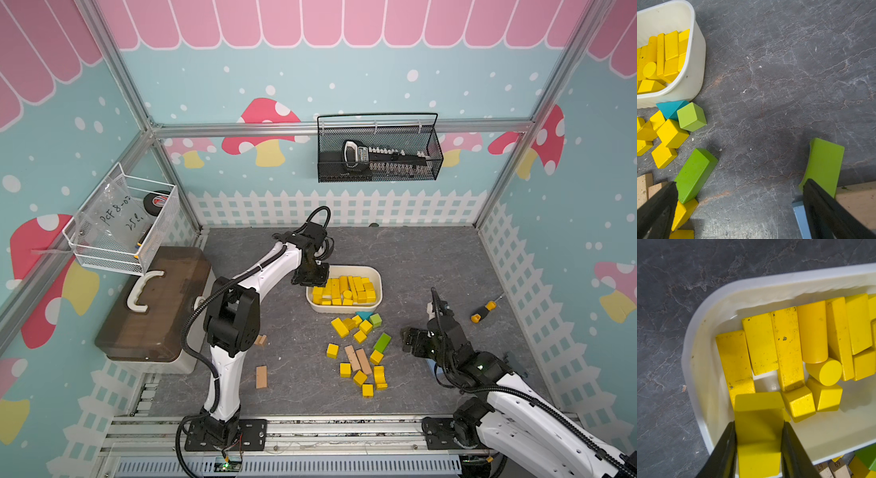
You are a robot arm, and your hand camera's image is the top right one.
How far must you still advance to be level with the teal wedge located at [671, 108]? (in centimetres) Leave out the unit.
13.3

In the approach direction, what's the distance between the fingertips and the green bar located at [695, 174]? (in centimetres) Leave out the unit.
6.3

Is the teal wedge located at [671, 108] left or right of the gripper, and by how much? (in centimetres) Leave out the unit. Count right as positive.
-10.8

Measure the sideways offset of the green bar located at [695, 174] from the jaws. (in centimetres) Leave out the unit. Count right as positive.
-5.8

